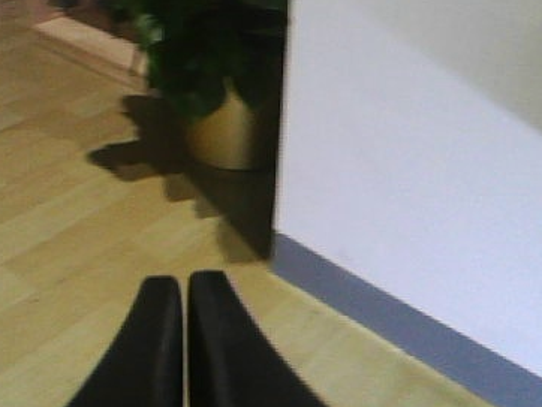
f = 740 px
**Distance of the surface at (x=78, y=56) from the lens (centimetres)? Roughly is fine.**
238 centimetres

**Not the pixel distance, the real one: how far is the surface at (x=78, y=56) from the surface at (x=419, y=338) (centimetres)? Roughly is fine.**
151 centimetres

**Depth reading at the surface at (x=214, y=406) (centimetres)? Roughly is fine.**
9 centimetres

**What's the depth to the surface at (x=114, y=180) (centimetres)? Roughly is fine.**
183 centimetres

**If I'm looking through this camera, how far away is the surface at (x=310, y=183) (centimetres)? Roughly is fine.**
140 centimetres

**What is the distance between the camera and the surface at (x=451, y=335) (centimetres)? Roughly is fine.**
134 centimetres

